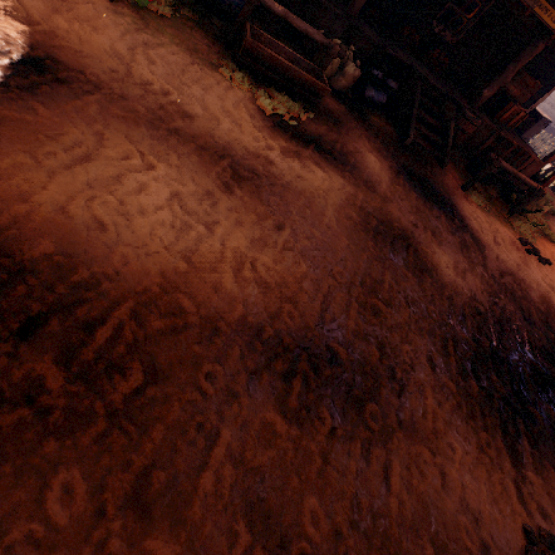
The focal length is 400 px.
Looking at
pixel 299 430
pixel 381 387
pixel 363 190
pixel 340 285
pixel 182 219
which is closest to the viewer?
pixel 299 430

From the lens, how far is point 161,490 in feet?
6.80

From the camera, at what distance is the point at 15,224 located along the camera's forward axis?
2.35m

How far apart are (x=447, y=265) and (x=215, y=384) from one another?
14.6 feet

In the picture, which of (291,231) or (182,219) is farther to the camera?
(291,231)

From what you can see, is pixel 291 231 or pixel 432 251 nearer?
pixel 291 231

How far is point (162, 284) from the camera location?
2755mm

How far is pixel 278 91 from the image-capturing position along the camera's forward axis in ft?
19.7

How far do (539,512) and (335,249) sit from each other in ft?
9.38

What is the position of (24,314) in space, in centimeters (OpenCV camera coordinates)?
(-138, 20, 211)

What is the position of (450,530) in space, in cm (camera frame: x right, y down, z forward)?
(119, 175, 310)

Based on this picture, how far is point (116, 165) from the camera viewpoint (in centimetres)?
312

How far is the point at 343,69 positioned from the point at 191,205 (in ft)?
20.1

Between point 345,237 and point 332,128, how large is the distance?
9.08 ft

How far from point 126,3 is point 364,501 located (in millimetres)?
6067

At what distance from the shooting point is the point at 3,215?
2.32 meters

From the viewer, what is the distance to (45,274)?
2.29m

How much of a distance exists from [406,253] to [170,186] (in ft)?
10.9

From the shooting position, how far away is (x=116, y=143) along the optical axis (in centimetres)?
326

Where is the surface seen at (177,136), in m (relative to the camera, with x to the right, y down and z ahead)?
(-1.01, -1.43, 3.87)

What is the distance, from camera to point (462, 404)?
4117 millimetres

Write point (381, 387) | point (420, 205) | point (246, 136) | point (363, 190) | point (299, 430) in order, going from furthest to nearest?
point (420, 205) → point (363, 190) → point (246, 136) → point (381, 387) → point (299, 430)

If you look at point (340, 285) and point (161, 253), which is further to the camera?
point (340, 285)
